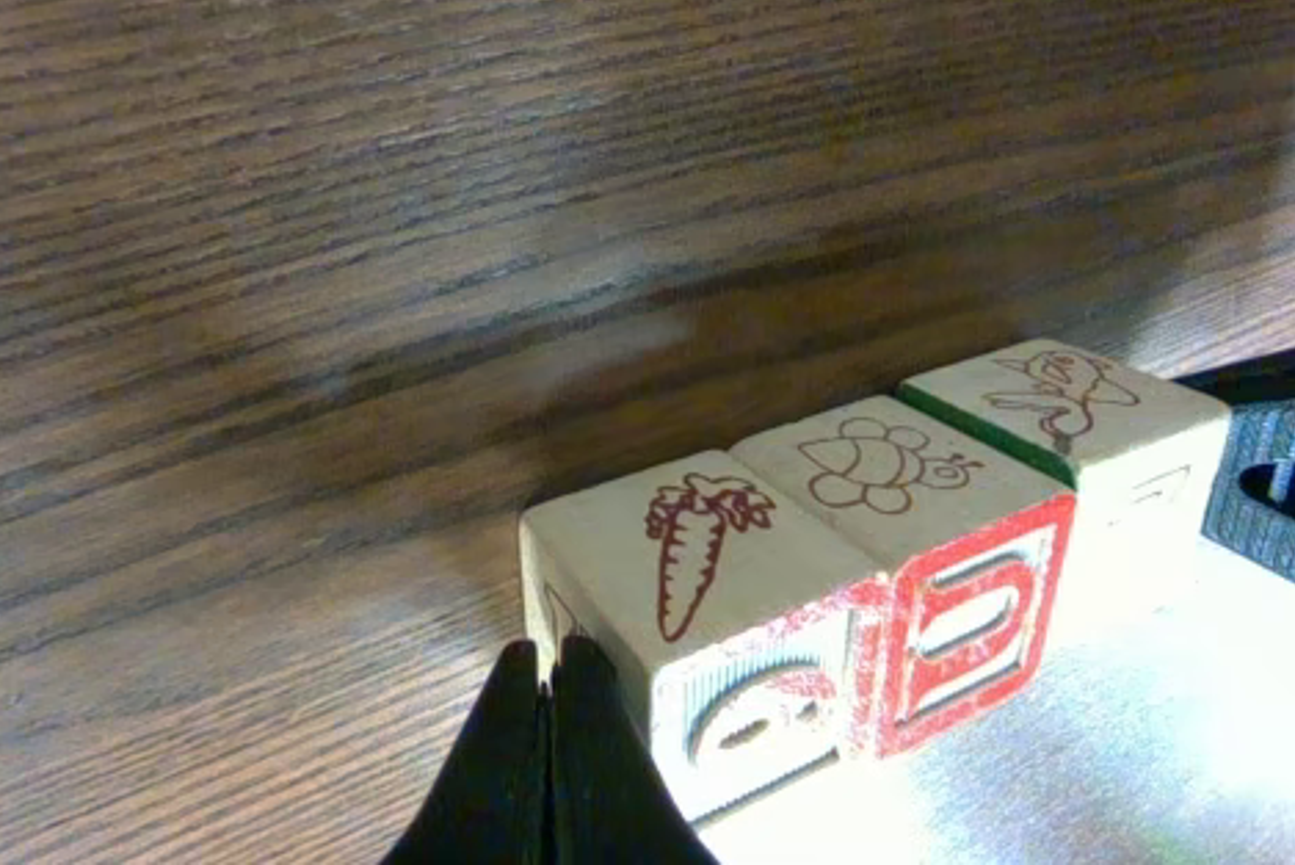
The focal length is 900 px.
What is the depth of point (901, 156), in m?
0.119
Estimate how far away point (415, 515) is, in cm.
10.5
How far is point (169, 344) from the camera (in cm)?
8.6
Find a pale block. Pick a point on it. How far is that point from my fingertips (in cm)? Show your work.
Where the fingertips would meet: at (547, 688), depth ≈ 9.5 cm
Pale block: at (1103, 424), depth ≈ 11.7 cm
Ahead = object depth - fingertip depth = 11.7 - 9.5 = 2.2 cm
Right of the fingertips ≈ 7.3 cm
Down from the fingertips ≈ -2.7 cm
Straight-line distance = √(ahead² + right² + down²) = √(2.2² + 7.3² + (-2.7)²) = 8.1 cm
